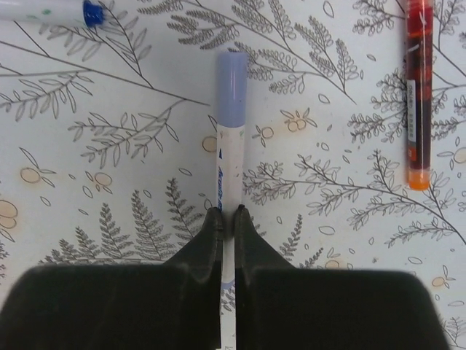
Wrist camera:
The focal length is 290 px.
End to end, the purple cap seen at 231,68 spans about 3 cm.
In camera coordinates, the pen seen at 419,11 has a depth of 11 cm.
